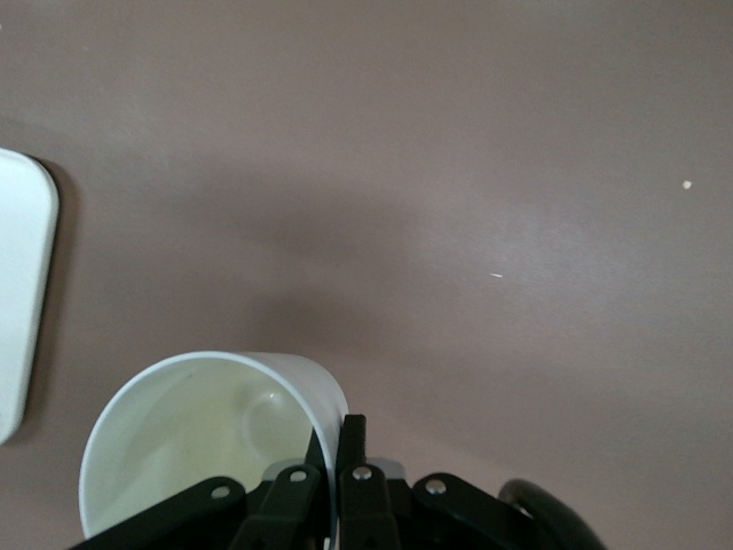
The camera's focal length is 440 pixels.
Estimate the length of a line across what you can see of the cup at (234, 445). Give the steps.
Actual span ~ 7.5 cm
Opposite edges: (87, 442), (335, 448)
Apparent span = sqrt((335 - 87)**2 + (448 - 442)**2) = 248 px
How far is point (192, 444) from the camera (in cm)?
17.3
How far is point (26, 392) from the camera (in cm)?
32.8
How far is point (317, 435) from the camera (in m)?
0.134
